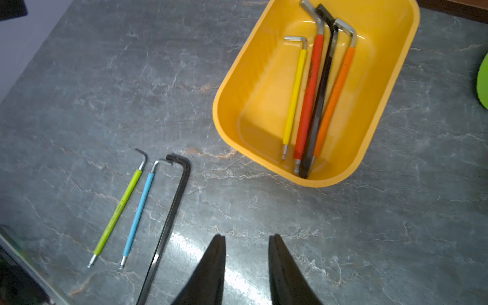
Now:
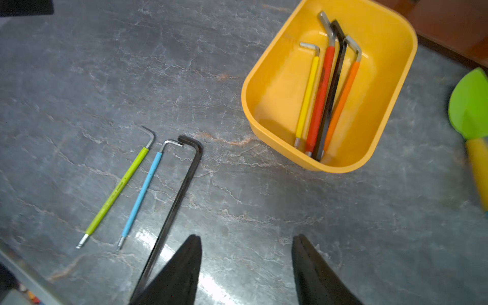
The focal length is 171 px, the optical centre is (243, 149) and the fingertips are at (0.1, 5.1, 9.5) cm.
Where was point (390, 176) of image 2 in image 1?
[399, 177]
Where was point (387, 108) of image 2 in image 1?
[380, 103]
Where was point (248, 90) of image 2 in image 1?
[222, 104]
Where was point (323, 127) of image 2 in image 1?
[312, 130]
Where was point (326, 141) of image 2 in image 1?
[318, 145]
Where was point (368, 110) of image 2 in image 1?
[366, 103]
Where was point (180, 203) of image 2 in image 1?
[172, 221]
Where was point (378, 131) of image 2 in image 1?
[368, 134]
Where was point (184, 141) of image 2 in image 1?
[172, 159]
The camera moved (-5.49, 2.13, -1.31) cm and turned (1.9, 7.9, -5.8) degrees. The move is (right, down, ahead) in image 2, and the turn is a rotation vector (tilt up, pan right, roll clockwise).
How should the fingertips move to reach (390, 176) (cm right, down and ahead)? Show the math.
Same point in image 1: (399, 177)
Lens distortion: small
Without the rotation = (399, 177) rotated by (-1.9, -7.9, 5.8) degrees = (358, 193)
Parallax in x = 358 - 390 = -32 px
Pixels from centre = 358 - 243 = 115 px
Depth = (focal length · move right - pixels from centre · move ahead) / parallax = (171 · (-5.49) - 115 · (-1.31)) / (-32) = (-938.79 - (-150.65)) / (-32) = -788.14 / (-32) = 24.6 cm
Right of the camera ≈ 21.2 cm
Down from the camera ≈ 3.6 cm
Offset = (right, down, depth) - fingertips = (21.2, 3.6, 24.6) - (0.1, 5.1, 9.5) = (21.1, -1.5, 15.1) cm
Between the fingers? no
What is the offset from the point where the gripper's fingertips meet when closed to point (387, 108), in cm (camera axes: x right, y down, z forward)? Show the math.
Same point in image 1: (380, 103)
Lens distortion: small
Without the rotation = (380, 103) rotated by (-1.9, -7.9, 5.8) degrees = (347, 125)
Parallax in x = 347 - 387 = -40 px
Pixels from centre = 347 - 243 = 104 px
Depth = (focal length · move right - pixels from centre · move ahead) / parallax = (171 · (-5.49) - 104 · (-1.31)) / (-40) = (-938.79 - (-136.24)) / (-40) = -802.55 / (-40) = 20.1 cm
Right of the camera ≈ 17.0 cm
Down from the camera ≈ -4.5 cm
Offset = (right, down, depth) - fingertips = (17.0, -4.5, 20.1) - (0.1, 5.1, 9.5) = (16.9, -9.6, 10.6) cm
Between the fingers? no
